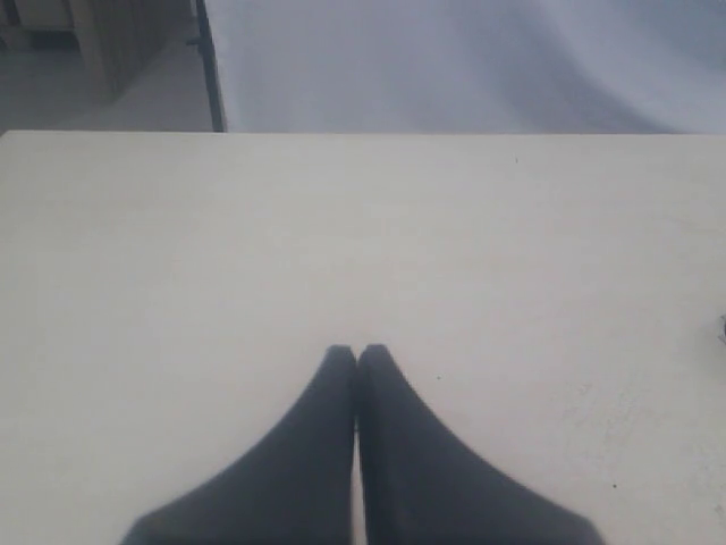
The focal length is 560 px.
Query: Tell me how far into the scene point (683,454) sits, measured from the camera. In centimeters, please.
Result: Somewhere near 30.9 cm.
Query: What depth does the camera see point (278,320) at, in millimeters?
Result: About 395 mm.
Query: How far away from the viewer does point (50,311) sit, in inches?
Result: Estimated at 15.8 in.
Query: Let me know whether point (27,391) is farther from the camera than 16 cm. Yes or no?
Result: Yes
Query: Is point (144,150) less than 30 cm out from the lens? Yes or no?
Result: No
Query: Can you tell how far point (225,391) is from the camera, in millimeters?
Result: Its depth is about 343 mm.
